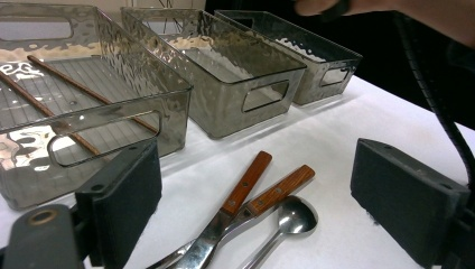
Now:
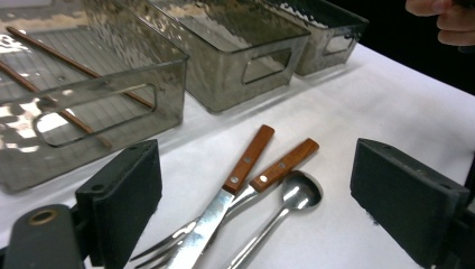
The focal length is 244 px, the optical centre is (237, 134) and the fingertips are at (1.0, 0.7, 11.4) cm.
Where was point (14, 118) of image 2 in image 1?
[29, 139]
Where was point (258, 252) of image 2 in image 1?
out of view
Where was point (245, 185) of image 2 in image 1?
[243, 208]
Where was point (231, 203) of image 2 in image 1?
[228, 226]
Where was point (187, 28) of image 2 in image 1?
[192, 60]
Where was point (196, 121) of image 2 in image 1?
[197, 146]
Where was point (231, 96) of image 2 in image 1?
[231, 123]
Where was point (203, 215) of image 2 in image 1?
[200, 237]
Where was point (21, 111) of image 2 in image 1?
[37, 133]
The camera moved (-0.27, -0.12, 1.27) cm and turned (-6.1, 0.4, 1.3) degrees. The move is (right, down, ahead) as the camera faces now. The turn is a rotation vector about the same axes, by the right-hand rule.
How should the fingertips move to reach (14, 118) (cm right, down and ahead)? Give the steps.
Same point in image 1: (29, 139)
Lens distortion: small, but there's too little parallax to triangulate reliably
Depth ≈ 14.0 cm
Right of the camera ≈ -13.0 cm
Down from the camera ≈ -1.0 cm
From the fingertips = (right, down, depth) - fingertips = (-13.0, -1.0, 14.0) - (1.0, 0.7, 11.4) = (-14.0, -1.7, 2.6) cm
Between the fingers? no
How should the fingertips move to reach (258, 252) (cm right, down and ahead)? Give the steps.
Same point in image 1: out of view, so can't triangulate
Depth ≈ 17.6 cm
Right of the camera = (x - centre x) × depth / focal length = (258 - 237) × 17.6 / 244 = 1.5 cm
Down from the camera = (y - centre y) × depth / focal length = (252 - 134) × 17.6 / 244 = 8.5 cm
From the fingertips = (right, down, depth) - fingertips = (1.5, 8.5, 17.6) - (1.0, 0.7, 11.4) = (0.5, 7.8, 6.2) cm
Between the fingers? no
